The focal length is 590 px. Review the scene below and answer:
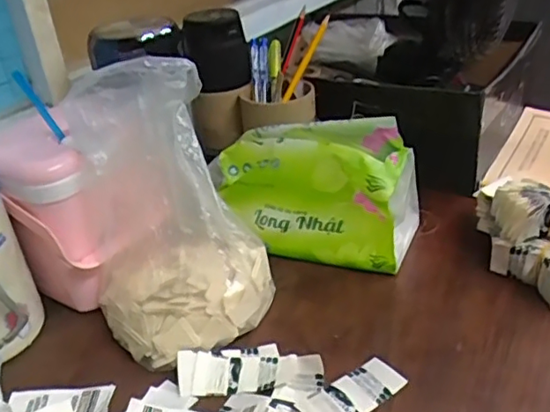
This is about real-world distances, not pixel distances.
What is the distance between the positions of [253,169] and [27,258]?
0.21 meters

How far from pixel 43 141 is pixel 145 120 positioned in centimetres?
9.4

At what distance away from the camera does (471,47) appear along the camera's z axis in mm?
655

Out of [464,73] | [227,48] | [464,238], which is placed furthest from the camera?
[464,73]

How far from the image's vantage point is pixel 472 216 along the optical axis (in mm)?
587

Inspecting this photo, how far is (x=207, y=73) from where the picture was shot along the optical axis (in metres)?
0.65

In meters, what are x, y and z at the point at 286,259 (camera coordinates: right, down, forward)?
(0.011, 0.051, 0.560)

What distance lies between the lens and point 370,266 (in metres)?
0.53

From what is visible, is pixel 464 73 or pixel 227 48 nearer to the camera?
pixel 227 48

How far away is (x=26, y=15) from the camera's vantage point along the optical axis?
1.747ft

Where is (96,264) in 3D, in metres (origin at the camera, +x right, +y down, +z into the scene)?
(-0.147, 0.048, 0.485)

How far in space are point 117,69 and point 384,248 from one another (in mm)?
268

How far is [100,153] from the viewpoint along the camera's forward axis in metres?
0.46

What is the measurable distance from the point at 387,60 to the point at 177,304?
45.4cm

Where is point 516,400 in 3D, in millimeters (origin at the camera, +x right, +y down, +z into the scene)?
(166, 133, 403)

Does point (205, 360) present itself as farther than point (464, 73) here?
No

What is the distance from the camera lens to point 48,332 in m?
0.51

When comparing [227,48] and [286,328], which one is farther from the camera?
[227,48]

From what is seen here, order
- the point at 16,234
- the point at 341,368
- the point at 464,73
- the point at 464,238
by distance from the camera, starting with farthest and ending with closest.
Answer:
the point at 464,73 > the point at 464,238 > the point at 16,234 > the point at 341,368

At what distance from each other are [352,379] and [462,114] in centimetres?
29.5

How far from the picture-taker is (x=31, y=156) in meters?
0.47

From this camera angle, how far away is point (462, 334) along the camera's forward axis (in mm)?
458

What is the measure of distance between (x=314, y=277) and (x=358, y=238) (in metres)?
0.06
